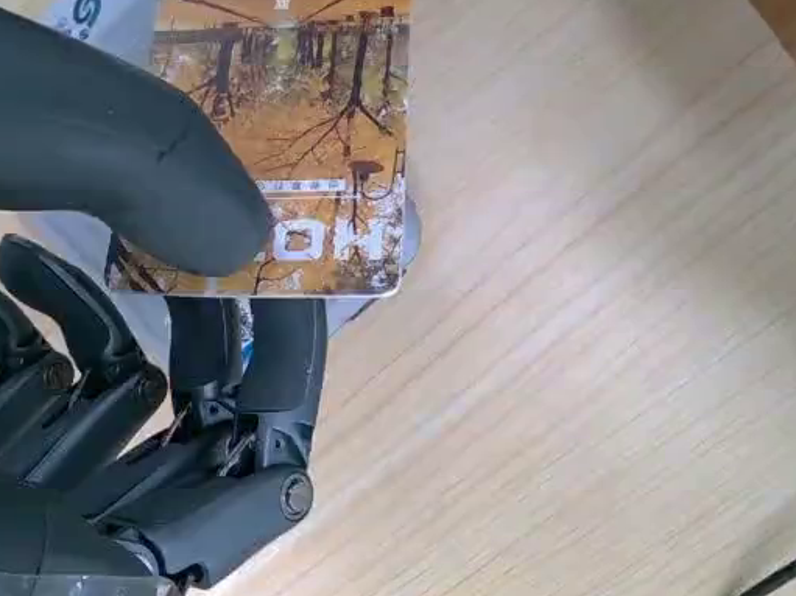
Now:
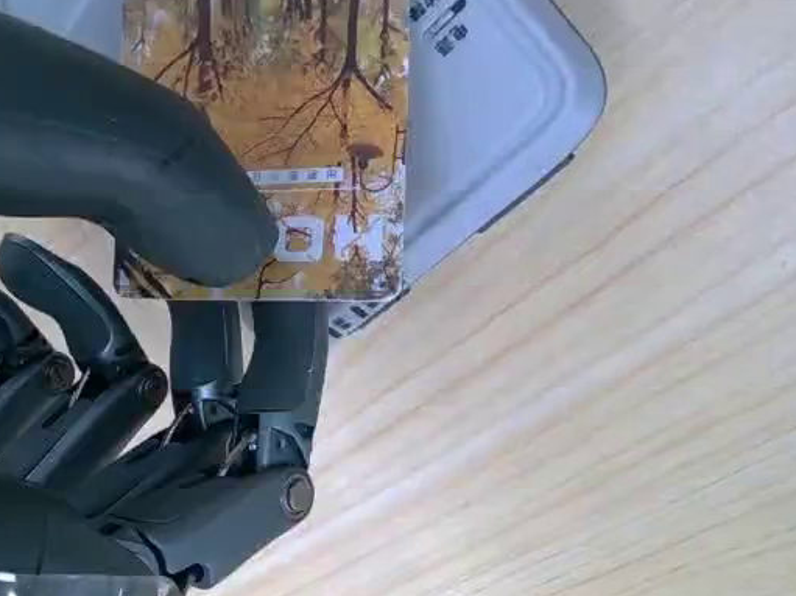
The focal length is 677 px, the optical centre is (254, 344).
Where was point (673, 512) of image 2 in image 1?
[496, 524]
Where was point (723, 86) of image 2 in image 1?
[487, 231]
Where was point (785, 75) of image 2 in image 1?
[519, 226]
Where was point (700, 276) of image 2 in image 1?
[490, 350]
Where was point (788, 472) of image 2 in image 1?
[562, 484]
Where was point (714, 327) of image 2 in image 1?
[503, 385]
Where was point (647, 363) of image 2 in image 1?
[465, 412]
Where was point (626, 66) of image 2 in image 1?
[431, 218]
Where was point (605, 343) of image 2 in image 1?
[437, 399]
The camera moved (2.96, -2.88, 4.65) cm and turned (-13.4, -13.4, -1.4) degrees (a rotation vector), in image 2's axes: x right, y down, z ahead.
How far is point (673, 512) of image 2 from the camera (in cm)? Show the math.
Match in image 1: (496, 524)
Lens distortion: small
Corrected for the turn = (496, 524) rotated by (13.4, 13.4, 1.4) degrees = (678, 381)
Parallax in y = 381 − 512 = -131 px
Pixels from centre = 381 − 344 = 37 px
Depth = (focal length × move down − pixels from centre × move ahead) ÷ parallax = (677 × (-2.88) − 37 × 4.65) ÷ (-131) = (-1949.76 − 172.05) ÷ (-131) = -2121.81 ÷ (-131) = 16.2 cm
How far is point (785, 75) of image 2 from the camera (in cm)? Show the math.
Match in image 1: (519, 226)
Lens distortion: too large to triangulate
Depth ≈ 12.7 cm
